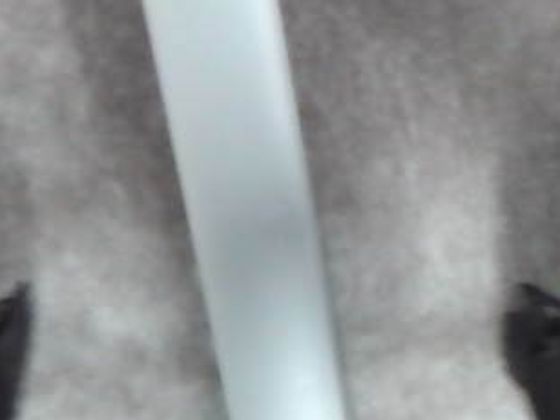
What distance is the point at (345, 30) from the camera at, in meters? 0.134
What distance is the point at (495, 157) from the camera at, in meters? 0.138
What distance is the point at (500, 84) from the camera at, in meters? 0.136
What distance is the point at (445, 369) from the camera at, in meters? 0.142
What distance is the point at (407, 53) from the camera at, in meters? 0.135
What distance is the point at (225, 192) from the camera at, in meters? 0.120
